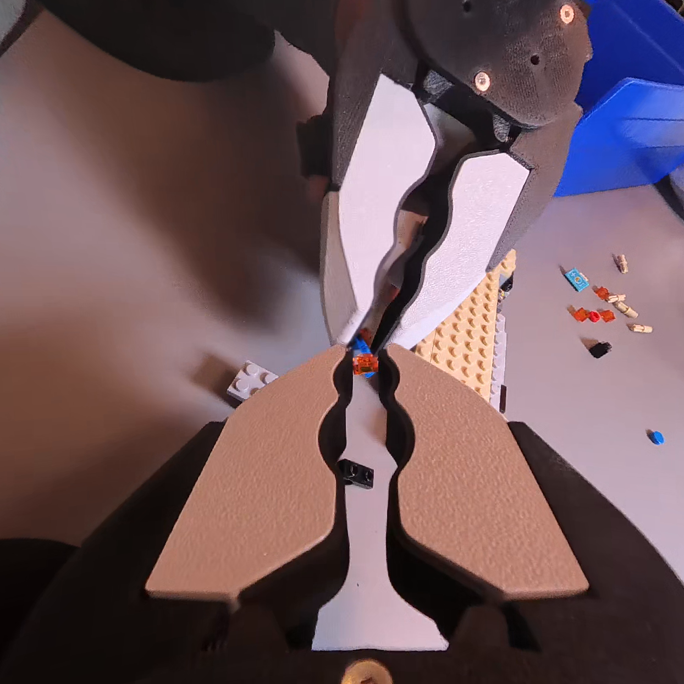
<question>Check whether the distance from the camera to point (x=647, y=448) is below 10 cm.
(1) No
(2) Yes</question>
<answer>1</answer>
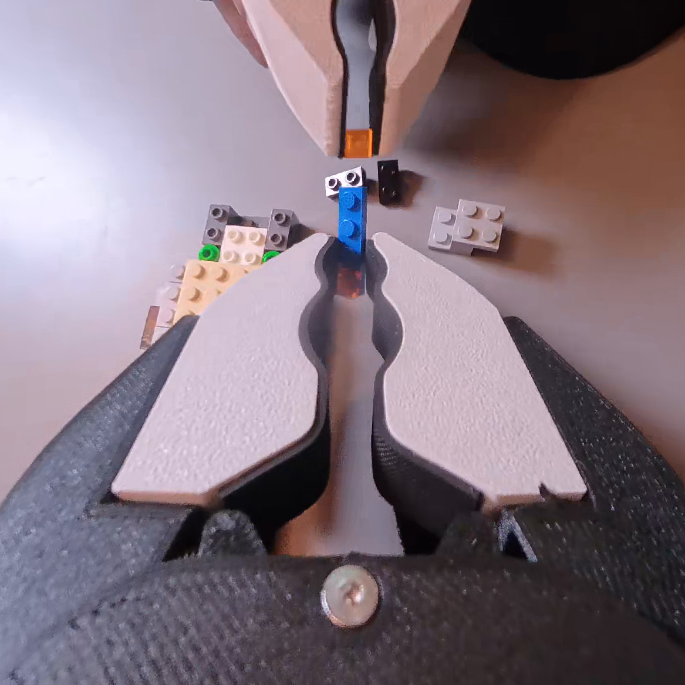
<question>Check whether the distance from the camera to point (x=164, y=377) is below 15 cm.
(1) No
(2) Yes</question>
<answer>2</answer>
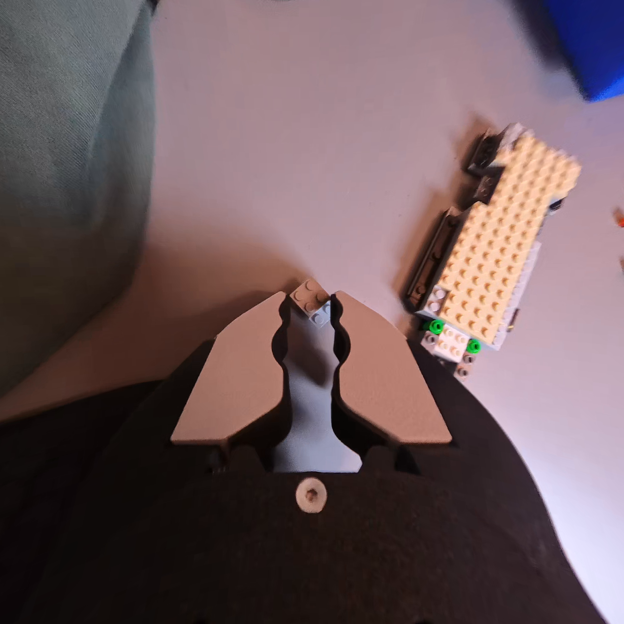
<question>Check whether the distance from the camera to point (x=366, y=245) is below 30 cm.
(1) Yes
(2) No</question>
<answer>1</answer>
